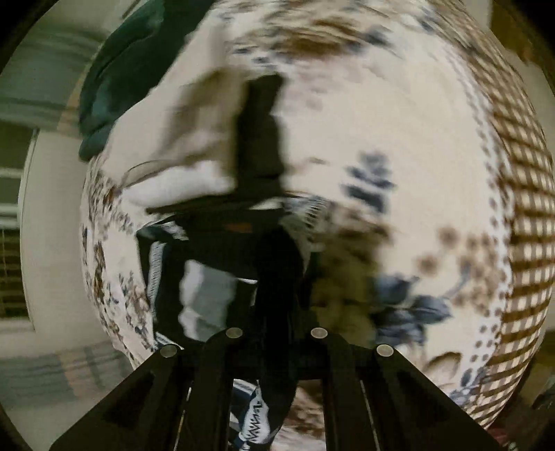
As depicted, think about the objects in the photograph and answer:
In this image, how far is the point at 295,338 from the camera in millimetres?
82

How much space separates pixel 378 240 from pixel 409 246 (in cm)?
2.7

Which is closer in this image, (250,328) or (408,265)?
(250,328)

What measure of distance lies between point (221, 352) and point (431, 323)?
0.568 feet

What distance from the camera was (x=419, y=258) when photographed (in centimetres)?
14.6

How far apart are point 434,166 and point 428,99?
7.2 centimetres

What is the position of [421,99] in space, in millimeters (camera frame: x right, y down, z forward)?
(137, -129, 137)

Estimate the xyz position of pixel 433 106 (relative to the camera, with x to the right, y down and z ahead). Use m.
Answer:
(0.147, -0.121, 0.132)

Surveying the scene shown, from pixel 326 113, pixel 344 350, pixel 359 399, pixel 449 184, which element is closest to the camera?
pixel 359 399

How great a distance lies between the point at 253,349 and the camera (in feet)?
0.258

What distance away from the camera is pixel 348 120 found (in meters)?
0.176

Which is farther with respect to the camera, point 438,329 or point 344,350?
point 438,329

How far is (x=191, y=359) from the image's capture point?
70 millimetres

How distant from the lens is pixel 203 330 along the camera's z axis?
0.243 metres

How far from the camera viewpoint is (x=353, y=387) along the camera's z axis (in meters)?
0.052

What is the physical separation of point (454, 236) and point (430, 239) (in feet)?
0.079

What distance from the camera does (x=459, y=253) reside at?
128 mm

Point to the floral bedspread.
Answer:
(398, 138)
